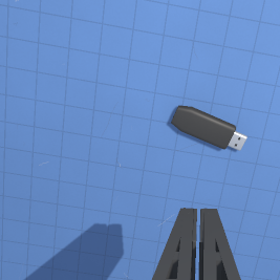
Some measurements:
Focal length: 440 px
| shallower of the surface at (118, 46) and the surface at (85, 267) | The surface at (118, 46). |
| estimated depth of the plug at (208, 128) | 7.9 in. |
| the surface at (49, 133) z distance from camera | 8.7 in. |
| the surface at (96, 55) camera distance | 7.9 in. |
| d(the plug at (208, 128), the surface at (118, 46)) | 2.2 in. |
